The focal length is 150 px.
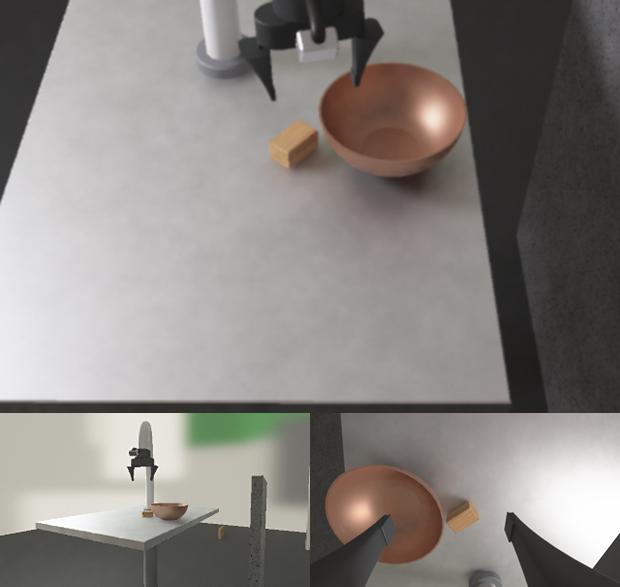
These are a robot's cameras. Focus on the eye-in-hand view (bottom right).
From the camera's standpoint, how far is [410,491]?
0.300 meters

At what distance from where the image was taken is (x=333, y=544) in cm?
70.5

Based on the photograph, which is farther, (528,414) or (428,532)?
(428,532)

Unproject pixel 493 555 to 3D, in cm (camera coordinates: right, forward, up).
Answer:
(7.1, 37.7, -13.9)

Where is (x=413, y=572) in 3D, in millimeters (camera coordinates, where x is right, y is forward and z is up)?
(-134, 392, -187)

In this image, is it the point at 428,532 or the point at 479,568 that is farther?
the point at 479,568

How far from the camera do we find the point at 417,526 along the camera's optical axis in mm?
325

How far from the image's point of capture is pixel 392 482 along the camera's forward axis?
11.38 inches

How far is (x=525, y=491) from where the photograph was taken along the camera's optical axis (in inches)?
12.22

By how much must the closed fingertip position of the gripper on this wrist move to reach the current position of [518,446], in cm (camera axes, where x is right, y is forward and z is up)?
(10.8, 15.5, 11.5)

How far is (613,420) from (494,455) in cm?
21.0

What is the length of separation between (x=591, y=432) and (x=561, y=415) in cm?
6.6

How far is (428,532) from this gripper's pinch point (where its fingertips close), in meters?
0.206

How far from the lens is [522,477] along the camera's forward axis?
0.981ft

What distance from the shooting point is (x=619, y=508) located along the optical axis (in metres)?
0.332

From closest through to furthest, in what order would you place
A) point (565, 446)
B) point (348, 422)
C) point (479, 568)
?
point (348, 422)
point (565, 446)
point (479, 568)

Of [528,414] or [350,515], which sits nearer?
[528,414]

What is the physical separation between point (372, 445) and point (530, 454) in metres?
0.285

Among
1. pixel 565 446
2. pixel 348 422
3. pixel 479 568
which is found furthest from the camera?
pixel 479 568

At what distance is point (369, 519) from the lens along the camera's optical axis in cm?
30.4

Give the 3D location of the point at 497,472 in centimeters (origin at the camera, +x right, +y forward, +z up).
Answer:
(6.2, 29.4, 5.3)

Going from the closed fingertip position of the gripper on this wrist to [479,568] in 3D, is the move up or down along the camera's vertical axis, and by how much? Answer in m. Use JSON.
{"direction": "down", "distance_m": 0.159}

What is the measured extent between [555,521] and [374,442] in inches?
15.71

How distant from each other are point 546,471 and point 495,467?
10.0cm

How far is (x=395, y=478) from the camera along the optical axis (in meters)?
0.279

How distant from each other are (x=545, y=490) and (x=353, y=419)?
0.373 m

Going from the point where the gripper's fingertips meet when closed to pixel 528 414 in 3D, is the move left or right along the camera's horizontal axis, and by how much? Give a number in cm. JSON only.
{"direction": "right", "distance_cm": 11.9}
